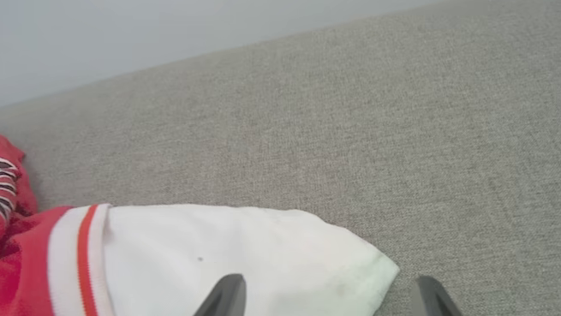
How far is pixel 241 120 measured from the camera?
0.26 m

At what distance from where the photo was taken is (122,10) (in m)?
0.53

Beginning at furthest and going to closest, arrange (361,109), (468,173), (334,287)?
(361,109), (468,173), (334,287)

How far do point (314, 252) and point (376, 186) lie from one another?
0.06 meters

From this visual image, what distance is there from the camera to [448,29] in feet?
0.94

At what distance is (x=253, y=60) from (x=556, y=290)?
0.25m

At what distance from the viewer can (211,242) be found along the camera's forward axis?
164mm

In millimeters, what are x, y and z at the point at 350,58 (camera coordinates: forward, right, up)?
(285, 46, 64)

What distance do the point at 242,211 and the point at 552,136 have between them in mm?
150

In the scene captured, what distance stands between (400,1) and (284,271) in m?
0.45

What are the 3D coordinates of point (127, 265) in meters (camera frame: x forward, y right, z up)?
(0.165, -0.059, -0.042)

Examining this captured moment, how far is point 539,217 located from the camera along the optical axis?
16.2cm

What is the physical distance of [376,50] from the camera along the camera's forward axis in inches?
11.29

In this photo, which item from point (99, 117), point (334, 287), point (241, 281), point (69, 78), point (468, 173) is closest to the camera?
point (241, 281)

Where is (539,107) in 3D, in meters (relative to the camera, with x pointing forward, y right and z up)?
(0.208, 0.132, 0.026)

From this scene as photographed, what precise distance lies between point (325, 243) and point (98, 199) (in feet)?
0.47

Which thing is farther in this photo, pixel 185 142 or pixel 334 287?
pixel 185 142

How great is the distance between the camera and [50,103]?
35.6 centimetres

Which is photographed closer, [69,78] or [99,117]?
[99,117]

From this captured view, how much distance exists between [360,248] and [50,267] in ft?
0.39

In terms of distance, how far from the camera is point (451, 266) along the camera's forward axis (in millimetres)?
157

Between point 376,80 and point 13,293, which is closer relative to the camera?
point 13,293

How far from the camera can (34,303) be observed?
6.26 inches
